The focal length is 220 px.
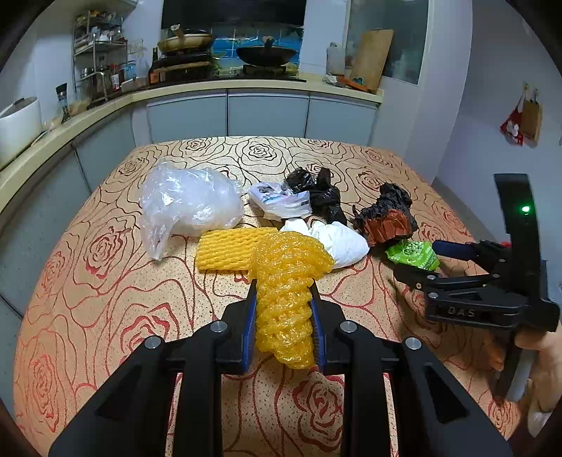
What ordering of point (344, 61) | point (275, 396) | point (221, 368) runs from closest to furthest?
point (221, 368) < point (275, 396) < point (344, 61)

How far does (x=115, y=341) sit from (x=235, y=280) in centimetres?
12.6

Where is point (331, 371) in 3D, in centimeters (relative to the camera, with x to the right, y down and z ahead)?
(1.8, 4.8, 6.3)

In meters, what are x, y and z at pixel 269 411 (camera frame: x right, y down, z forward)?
(-0.008, 0.119, 0.109)

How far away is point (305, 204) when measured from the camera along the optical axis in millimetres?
222

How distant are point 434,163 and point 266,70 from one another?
1.005m

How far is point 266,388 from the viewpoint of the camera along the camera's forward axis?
121 mm

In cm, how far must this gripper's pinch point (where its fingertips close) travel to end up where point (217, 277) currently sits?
7.9

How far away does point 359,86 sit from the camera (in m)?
0.865

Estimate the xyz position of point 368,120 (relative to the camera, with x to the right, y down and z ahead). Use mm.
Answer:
(450, -584, 940)

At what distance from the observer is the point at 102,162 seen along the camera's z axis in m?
0.500

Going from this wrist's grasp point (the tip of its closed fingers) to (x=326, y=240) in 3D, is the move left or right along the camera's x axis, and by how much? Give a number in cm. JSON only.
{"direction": "right", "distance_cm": 4.0}

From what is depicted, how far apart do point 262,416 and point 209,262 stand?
0.131m

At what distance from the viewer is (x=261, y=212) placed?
257 millimetres

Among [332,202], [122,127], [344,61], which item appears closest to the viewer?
[332,202]

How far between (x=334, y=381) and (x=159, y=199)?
20.2cm

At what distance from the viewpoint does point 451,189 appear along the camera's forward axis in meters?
1.740

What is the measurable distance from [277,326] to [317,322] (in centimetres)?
1.7

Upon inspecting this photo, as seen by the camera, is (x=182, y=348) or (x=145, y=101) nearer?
(x=182, y=348)

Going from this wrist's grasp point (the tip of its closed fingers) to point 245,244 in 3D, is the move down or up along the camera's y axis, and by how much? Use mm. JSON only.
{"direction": "up", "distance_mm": 25}

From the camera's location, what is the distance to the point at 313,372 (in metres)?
0.132

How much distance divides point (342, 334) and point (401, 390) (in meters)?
0.032

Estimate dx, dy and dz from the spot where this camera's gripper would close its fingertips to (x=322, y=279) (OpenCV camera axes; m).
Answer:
(0.039, 0.008, 0.064)

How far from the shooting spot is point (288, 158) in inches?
14.65

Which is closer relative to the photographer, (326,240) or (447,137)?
(326,240)

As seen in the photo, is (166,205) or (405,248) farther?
(405,248)

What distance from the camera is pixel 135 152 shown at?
38.5 cm
